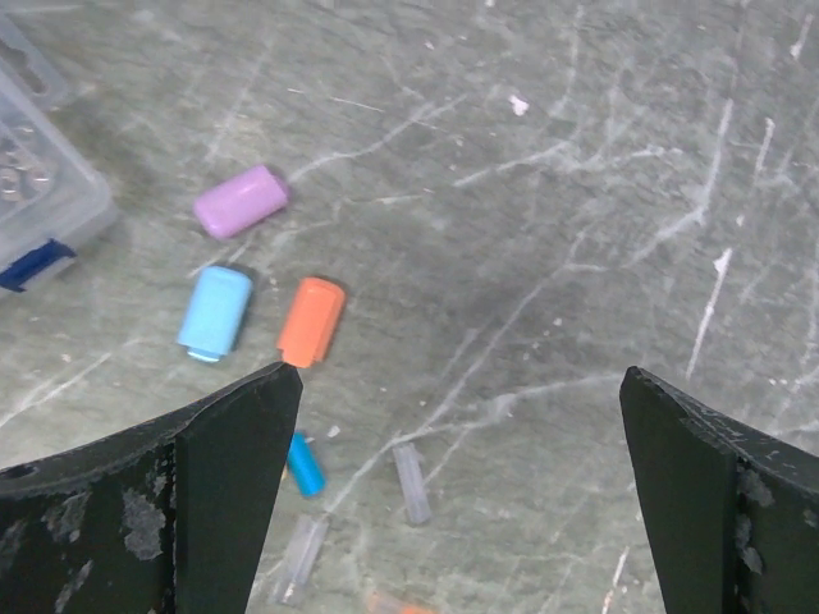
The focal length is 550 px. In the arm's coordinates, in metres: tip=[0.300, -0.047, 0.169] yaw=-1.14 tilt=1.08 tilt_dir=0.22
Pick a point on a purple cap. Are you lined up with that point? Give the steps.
Purple cap: pixel (247, 197)
Going straight down, the gripper lands at: (362, 383)
Gap right in the image ≈ -0.062 m
Gap up in the image ≈ 0.088 m
Image right, in the arm's axes = (cos(yaw), sin(yaw)) = (cos(-1.14), sin(-1.14)) = (0.418, -0.909)
Image up, in the arm's axes = (-sin(yaw), cos(yaw)) = (0.909, 0.418)
Move = gap right × image right + gap up × image up = -0.062 × (0.418, -0.909) + 0.088 × (0.909, 0.418) = (0.054, 0.093) m
New position = tip + move = (0.300, -0.047) + (0.054, 0.093) = (0.354, 0.046) m
Length of the move = √(0.054² + 0.093²) = 0.108 m
Lined up (within 0.02 m)? 0.108 ≥ 0.02, so no
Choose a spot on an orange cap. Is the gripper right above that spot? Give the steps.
Orange cap: pixel (319, 297)
Going straight down, the gripper lands at: (362, 383)
Gap right in the image ≈ -0.026 m
Gap up in the image ≈ 0.042 m
Image right, in the arm's axes = (cos(yaw), sin(yaw)) = (cos(-1.14), sin(-1.14)) = (0.418, -0.909)
Image up, in the arm's axes = (-sin(yaw), cos(yaw)) = (0.909, 0.418)
Move = gap right × image right + gap up × image up = -0.026 × (0.418, -0.909) + 0.042 × (0.909, 0.418) = (0.027, 0.041) m
New position = tip + move = (0.300, -0.047) + (0.027, 0.041) = (0.327, -0.006) m
Length of the move = √(0.027² + 0.041²) = 0.049 m
Lined up (within 0.02 m)? 0.049 ≥ 0.02, so no
